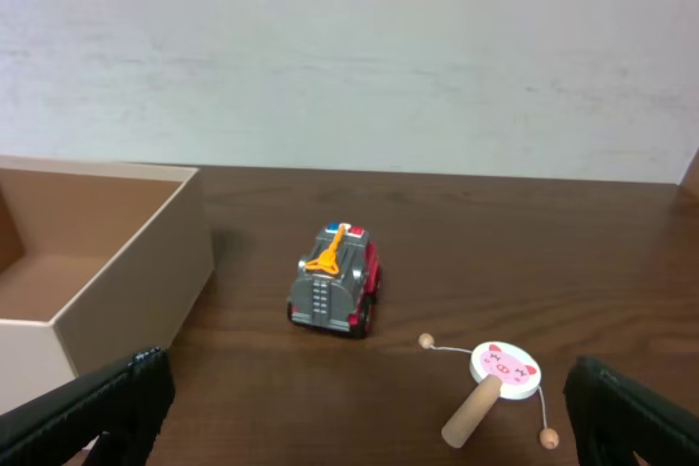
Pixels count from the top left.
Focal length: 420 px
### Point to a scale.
There isn't a scale in this view.

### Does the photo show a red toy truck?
Yes

